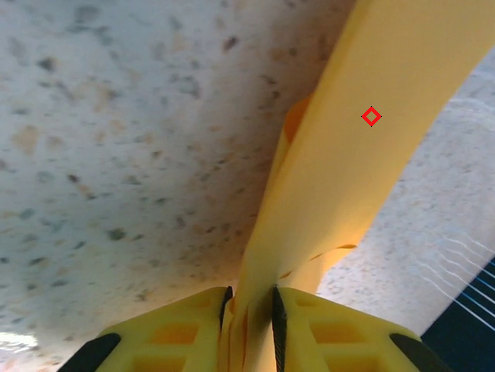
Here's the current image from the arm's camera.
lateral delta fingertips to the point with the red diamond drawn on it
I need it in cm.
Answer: right by 3.5 centimetres
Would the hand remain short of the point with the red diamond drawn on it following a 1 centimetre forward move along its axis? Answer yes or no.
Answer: yes
